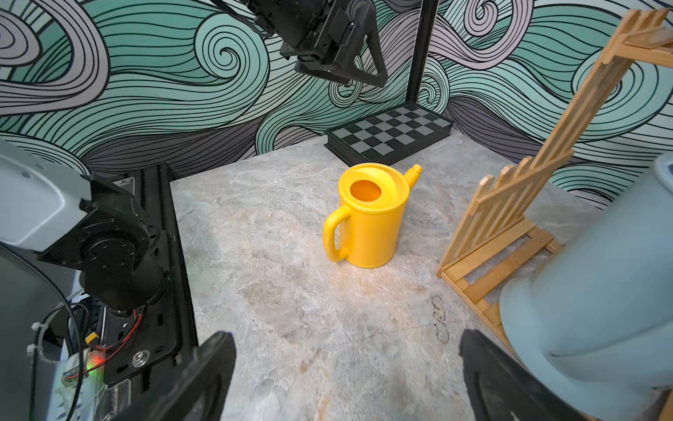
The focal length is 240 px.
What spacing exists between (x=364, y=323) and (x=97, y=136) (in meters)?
0.58

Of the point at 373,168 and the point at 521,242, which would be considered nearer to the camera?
the point at 373,168

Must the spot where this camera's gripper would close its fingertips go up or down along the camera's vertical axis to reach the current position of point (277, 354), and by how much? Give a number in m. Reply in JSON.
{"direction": "down", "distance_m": 0.112}

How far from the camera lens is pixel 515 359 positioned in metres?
0.28

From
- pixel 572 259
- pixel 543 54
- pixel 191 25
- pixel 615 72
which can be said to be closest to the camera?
pixel 572 259

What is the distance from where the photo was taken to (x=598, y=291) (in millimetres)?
192

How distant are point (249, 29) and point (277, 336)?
1.732 feet

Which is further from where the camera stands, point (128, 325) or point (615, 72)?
point (128, 325)

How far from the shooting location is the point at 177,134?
1.678 feet

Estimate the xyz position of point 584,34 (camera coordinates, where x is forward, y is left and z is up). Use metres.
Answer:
(0.439, -0.451, 0.301)

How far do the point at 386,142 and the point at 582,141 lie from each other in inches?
15.55

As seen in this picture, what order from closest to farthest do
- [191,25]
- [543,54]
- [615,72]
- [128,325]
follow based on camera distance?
[615,72] → [128,325] → [191,25] → [543,54]

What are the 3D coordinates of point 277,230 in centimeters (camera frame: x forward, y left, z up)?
(40.5, 11.1, -3.5)

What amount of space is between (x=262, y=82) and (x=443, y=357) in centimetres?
59.3

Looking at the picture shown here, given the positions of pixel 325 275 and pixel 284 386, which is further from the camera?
pixel 325 275

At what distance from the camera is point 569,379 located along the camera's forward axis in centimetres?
22.2

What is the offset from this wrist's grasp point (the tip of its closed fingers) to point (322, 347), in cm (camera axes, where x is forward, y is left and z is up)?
(19.3, 2.5, -10.8)

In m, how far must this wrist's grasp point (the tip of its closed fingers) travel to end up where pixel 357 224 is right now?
0.22

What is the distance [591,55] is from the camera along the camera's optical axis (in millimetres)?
441

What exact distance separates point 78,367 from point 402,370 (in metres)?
0.34

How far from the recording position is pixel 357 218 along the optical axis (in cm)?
30.4

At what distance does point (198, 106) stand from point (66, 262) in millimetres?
380

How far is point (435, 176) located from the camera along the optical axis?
0.51m

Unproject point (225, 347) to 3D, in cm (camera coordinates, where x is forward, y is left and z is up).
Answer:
(9.0, 4.5, -5.0)

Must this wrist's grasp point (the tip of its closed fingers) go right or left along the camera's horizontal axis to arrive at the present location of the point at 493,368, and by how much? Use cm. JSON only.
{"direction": "right", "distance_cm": 5.0}

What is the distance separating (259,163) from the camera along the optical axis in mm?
527

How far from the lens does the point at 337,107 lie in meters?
0.68
